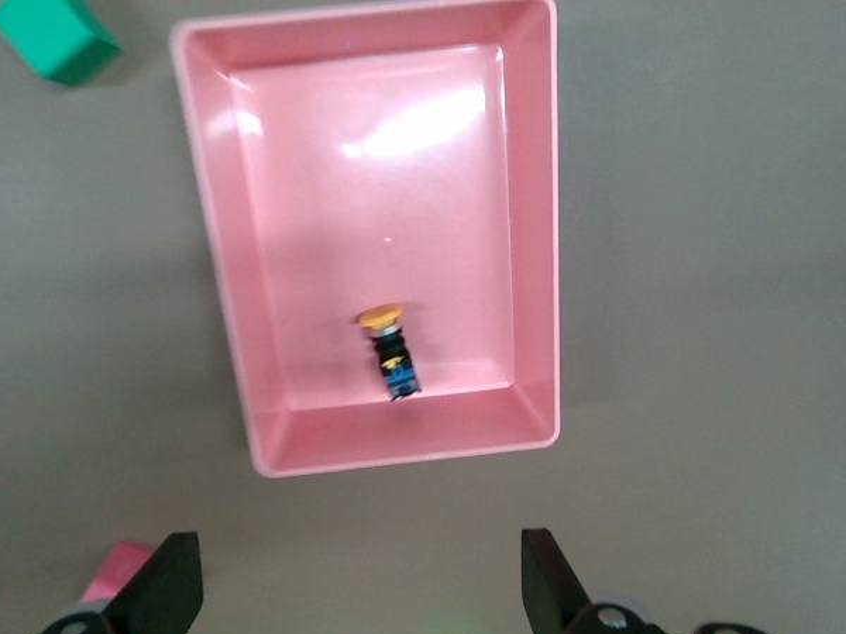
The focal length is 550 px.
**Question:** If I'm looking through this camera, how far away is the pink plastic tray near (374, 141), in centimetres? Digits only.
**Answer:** 45.2

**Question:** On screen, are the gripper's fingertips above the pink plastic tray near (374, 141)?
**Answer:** no

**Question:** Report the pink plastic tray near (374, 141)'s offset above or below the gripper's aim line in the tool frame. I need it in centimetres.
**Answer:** up: 19.0

